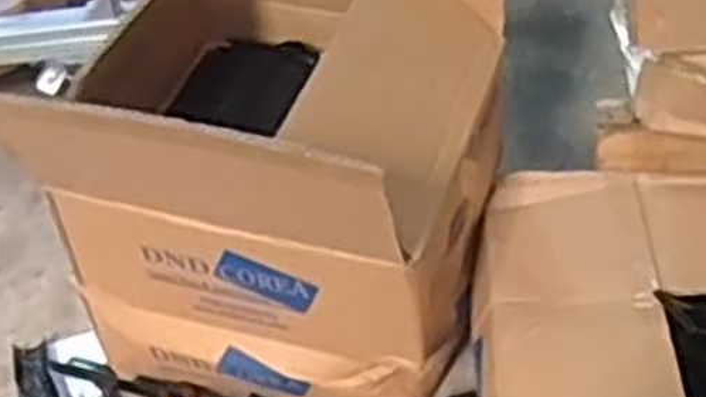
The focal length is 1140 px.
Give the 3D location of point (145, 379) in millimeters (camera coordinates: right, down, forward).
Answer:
(-187, 163, 1063)

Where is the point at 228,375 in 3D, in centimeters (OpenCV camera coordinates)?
(-10.6, 15.0, 100.1)

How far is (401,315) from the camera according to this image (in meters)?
0.87

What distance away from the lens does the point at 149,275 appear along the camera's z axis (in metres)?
0.94

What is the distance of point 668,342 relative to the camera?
34.46 inches

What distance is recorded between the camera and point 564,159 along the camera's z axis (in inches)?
49.54

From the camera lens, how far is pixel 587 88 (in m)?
1.32

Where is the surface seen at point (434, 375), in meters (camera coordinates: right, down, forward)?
(0.073, 0.155, 1.018)

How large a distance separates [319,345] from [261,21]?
0.32 m

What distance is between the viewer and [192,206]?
0.85 m

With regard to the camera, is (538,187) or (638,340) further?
(538,187)

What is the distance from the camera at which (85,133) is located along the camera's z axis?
31.48 inches

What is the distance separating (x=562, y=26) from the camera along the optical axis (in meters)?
1.39

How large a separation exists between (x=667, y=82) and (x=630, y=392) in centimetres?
29.2

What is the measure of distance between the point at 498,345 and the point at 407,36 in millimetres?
256

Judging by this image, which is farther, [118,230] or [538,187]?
[538,187]

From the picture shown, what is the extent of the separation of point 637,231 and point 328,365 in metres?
0.29

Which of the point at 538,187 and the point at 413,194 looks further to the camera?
the point at 538,187

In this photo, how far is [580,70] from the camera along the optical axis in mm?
1343

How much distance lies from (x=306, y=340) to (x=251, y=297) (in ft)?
0.20

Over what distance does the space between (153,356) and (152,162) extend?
0.27 meters
